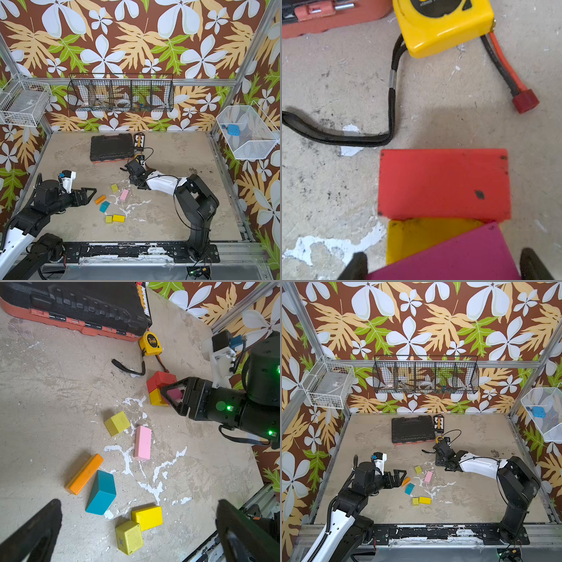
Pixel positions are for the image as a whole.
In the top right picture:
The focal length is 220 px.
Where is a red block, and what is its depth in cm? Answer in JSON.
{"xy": [444, 183], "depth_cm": 9.8}
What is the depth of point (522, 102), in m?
0.139
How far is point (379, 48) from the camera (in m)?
0.162
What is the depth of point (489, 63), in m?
0.153
